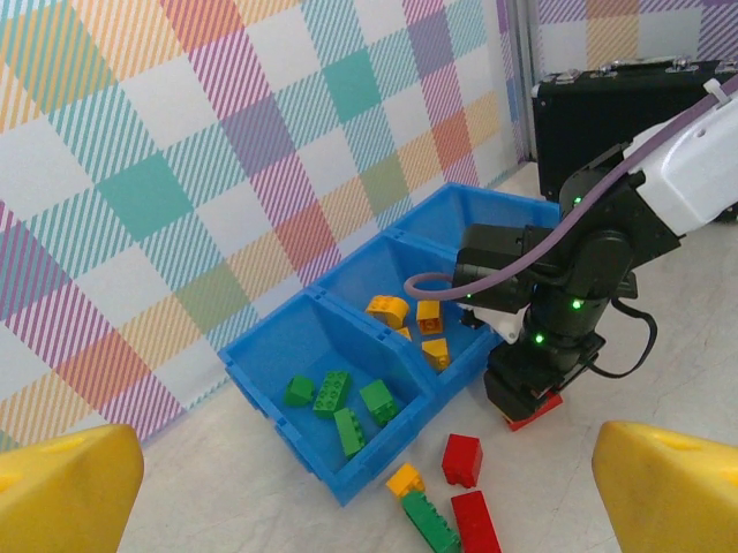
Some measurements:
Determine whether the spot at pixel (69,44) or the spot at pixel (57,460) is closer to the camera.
spot at pixel (57,460)

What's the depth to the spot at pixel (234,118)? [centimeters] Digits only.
61.6

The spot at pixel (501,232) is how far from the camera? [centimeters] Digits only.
37.4

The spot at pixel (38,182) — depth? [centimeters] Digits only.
51.1

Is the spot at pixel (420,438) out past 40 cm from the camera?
Yep.

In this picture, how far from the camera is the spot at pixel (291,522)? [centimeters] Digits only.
49.7

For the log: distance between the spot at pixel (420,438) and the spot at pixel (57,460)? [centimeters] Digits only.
49.5

